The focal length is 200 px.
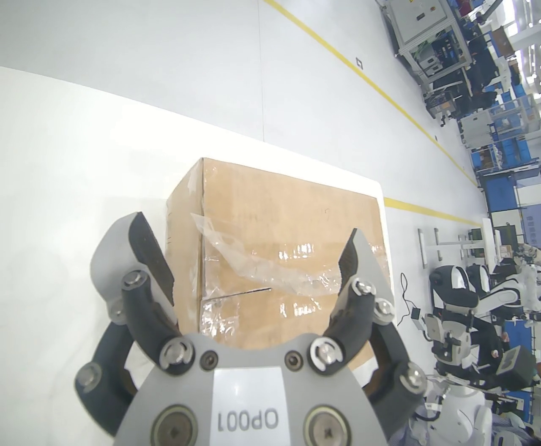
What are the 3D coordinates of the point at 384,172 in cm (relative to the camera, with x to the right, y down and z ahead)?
(141.4, -52.0, 220.2)

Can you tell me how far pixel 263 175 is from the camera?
20.9cm

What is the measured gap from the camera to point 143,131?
30.4 cm

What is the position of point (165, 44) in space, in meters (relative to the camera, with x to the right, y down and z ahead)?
(-0.470, -0.902, 0.987)

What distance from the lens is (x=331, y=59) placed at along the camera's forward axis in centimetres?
191.0

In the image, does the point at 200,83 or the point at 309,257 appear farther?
the point at 200,83

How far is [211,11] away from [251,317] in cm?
173.0

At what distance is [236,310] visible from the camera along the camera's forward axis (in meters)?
0.166

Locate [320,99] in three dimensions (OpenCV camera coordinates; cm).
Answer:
(54.2, -103.1, 169.5)

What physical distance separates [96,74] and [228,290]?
3.731ft

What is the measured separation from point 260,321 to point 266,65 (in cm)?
167.0

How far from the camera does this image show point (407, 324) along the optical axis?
6.725 ft

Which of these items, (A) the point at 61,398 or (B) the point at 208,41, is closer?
(A) the point at 61,398

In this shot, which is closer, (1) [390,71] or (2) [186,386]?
(2) [186,386]

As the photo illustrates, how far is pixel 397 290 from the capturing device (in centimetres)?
199.2

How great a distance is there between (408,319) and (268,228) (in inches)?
106.76

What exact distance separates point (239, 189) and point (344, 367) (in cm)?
15.2

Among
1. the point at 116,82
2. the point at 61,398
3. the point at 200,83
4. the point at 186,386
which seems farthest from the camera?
the point at 200,83

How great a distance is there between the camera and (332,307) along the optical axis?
23.2 cm

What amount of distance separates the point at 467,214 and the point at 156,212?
6946mm

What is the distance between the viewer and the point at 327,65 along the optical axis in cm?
184.1

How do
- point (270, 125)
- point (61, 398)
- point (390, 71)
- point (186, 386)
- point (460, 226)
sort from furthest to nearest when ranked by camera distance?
point (460, 226)
point (390, 71)
point (270, 125)
point (61, 398)
point (186, 386)

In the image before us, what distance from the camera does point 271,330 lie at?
0.184 m
